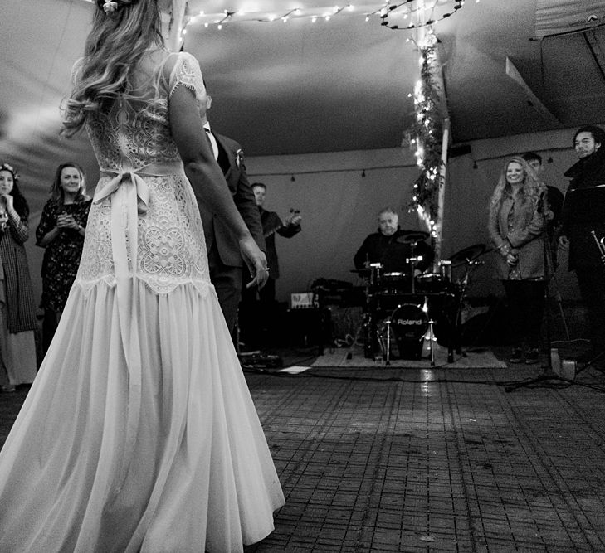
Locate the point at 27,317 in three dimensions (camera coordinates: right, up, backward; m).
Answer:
(-2.13, -0.32, -5.11)

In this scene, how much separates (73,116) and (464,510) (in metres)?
1.66

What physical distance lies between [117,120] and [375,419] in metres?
2.34

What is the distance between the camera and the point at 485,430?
3.25m

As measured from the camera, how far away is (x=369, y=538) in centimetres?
187

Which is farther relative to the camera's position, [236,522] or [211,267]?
[211,267]

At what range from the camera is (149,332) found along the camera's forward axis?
170 centimetres

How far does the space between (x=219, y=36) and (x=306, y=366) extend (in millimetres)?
3487

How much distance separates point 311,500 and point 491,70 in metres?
6.06

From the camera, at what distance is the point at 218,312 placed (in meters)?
1.85

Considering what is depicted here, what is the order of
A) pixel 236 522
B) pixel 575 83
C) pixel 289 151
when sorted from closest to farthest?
pixel 236 522, pixel 575 83, pixel 289 151

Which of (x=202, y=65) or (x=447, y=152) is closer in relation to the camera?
(x=202, y=65)

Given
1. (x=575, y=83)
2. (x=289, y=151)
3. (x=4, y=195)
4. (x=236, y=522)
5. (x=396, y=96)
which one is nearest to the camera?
(x=236, y=522)

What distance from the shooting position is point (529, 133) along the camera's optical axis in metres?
8.32

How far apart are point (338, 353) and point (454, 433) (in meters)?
4.02

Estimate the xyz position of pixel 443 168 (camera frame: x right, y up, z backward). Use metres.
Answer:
(1.64, 1.25, -7.63)

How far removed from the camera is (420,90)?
24.2 feet

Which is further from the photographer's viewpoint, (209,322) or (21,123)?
(21,123)

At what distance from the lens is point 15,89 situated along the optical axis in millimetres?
5578

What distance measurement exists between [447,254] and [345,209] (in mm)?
1591

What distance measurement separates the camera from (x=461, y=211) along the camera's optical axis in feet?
29.2

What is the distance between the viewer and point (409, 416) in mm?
3629

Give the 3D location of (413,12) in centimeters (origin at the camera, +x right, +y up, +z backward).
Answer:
(114, 270, -673)
